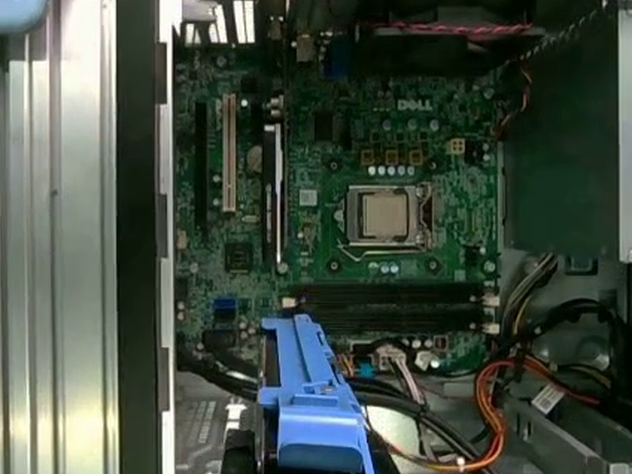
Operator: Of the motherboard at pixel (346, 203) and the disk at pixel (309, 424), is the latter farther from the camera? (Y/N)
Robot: N
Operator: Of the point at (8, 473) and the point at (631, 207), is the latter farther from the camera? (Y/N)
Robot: N
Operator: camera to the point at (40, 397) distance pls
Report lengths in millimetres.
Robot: about 447 millimeters
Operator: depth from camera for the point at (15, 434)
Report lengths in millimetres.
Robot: about 446 millimeters
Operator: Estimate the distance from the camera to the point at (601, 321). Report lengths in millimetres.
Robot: about 473 millimeters
